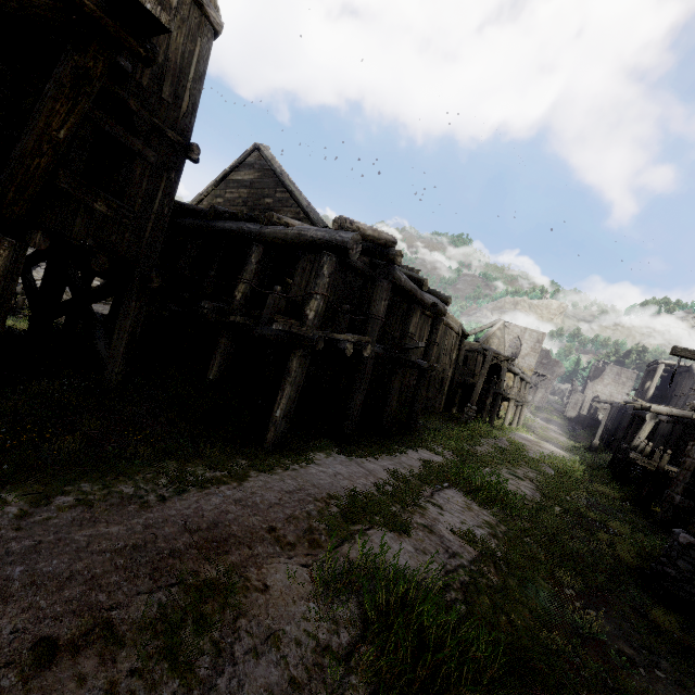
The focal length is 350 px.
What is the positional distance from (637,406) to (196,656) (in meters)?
29.4

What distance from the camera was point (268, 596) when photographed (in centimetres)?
341

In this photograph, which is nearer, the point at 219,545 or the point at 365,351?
the point at 219,545

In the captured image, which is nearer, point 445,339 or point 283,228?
point 283,228

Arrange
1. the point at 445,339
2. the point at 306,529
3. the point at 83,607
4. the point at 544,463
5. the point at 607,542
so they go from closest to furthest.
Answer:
1. the point at 83,607
2. the point at 306,529
3. the point at 607,542
4. the point at 544,463
5. the point at 445,339

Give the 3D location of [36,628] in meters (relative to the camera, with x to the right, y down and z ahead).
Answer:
(-2.26, 2.04, 2.52)

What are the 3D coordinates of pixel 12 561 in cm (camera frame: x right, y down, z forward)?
(-282, 180, 292)

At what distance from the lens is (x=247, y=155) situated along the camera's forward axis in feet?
44.0

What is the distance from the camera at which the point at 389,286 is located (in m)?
9.44

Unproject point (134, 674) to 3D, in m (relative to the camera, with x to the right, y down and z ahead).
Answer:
(-1.49, 2.29, 2.43)

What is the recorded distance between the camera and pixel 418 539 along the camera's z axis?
5.24 meters

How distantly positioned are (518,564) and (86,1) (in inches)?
367

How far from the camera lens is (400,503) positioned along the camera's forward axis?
6.24 metres

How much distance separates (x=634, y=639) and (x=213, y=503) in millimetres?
6259

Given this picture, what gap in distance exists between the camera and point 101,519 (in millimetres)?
3684

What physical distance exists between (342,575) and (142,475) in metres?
3.03

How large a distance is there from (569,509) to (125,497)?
1090cm

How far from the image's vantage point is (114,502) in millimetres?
4047

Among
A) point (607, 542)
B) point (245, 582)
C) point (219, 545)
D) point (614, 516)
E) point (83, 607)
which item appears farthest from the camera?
point (614, 516)

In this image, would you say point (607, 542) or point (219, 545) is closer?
point (219, 545)

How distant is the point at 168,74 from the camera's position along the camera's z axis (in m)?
6.65

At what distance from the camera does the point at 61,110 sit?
176 inches

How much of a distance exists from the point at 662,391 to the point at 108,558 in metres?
48.6
